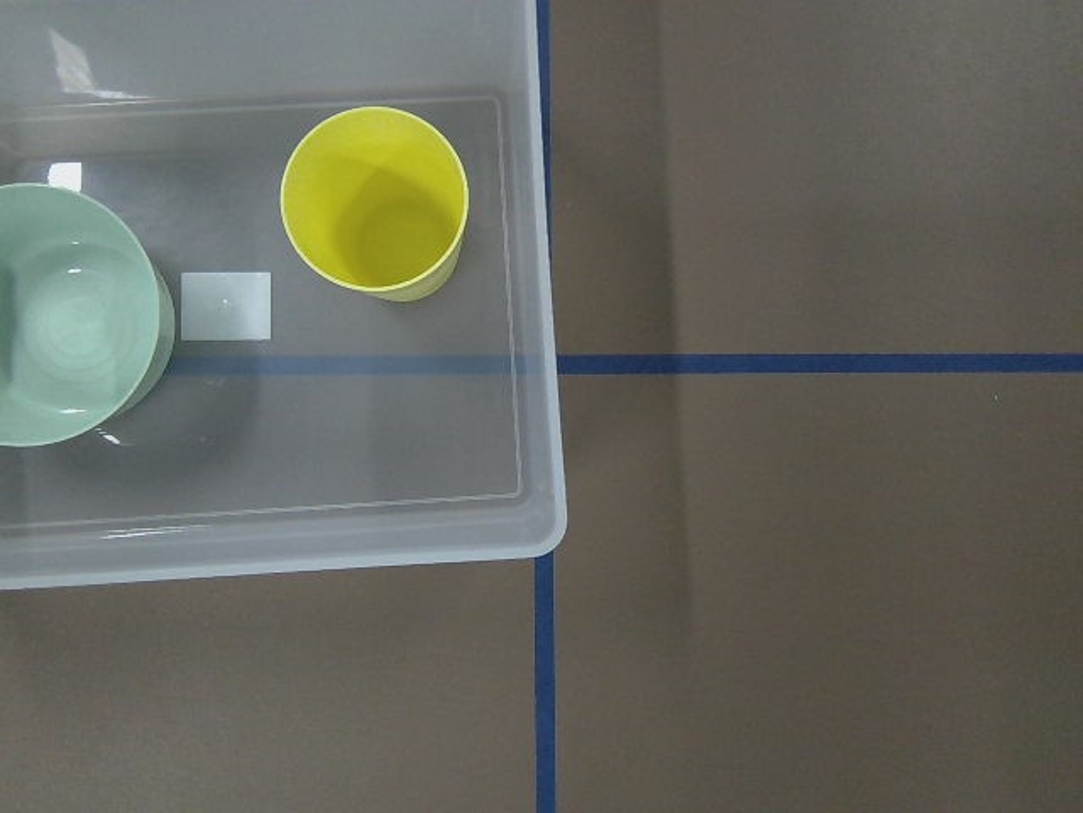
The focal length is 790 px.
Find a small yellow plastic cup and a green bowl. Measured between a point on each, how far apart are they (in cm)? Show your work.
Small yellow plastic cup: at (374, 182), depth ≈ 38.3 cm
Green bowl: at (85, 297), depth ≈ 40.0 cm
Gap across the image ≈ 16.0 cm
Depth gap = 40.0 - 38.3 = 1.7 cm
Distance = √(gap across the image² + depth gap²) = √(16.0² + 1.7²) = 16.1 cm
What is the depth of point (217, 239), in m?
0.406
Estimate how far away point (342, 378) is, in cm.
40.4
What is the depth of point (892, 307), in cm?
41.7
